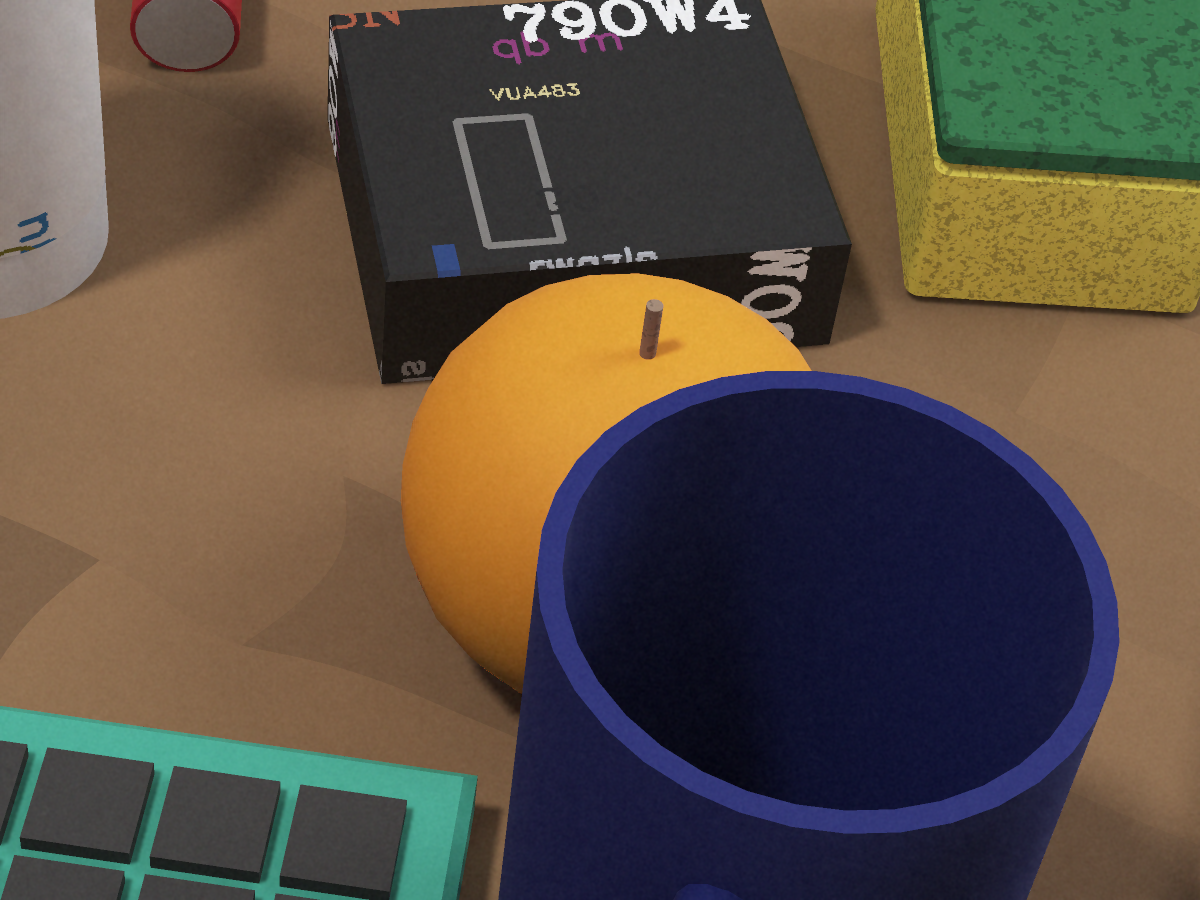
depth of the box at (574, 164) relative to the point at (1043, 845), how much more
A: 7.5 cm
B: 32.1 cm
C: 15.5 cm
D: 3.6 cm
C
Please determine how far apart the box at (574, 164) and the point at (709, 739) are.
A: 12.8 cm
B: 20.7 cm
A
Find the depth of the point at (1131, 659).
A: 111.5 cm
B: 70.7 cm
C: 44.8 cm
C
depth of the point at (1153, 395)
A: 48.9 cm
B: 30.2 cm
A
